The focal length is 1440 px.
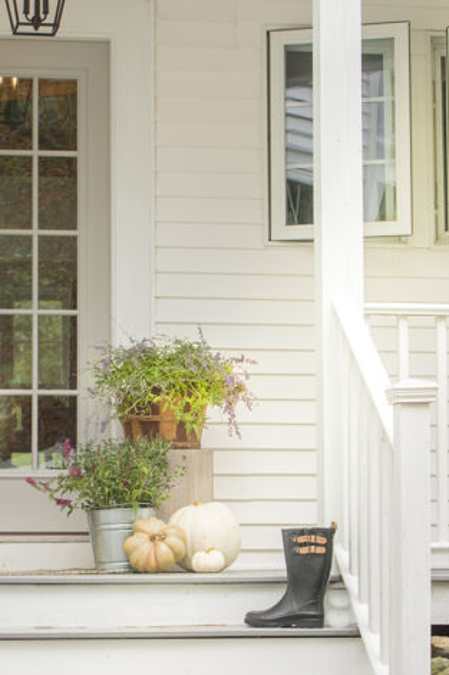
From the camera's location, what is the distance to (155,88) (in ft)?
20.5

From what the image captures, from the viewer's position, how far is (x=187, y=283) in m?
6.17

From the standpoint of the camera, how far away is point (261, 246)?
6.26 m

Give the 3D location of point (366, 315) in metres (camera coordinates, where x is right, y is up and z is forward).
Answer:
(0.52, 0.08, 5.37)

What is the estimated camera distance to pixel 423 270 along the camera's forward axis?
6.38m

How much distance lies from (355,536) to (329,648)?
0.40 metres

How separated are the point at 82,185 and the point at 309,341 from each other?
1.19m

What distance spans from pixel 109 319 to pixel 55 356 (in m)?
0.28

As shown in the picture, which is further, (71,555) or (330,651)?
(71,555)

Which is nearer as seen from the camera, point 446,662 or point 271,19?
point 446,662

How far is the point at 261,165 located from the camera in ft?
20.6

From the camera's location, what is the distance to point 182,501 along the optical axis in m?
5.57

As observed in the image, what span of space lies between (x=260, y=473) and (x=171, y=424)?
0.68 metres

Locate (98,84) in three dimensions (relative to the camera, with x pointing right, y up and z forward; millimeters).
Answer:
(-549, 1097, 6285)

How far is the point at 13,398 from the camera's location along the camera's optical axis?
6.10 meters

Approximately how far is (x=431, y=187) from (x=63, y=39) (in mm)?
1723

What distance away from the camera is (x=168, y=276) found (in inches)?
243

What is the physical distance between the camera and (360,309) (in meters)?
4.93

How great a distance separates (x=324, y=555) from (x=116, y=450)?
42.1 inches

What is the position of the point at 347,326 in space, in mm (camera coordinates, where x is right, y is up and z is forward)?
(406, 34, 4781)

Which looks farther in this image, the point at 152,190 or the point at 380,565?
the point at 152,190
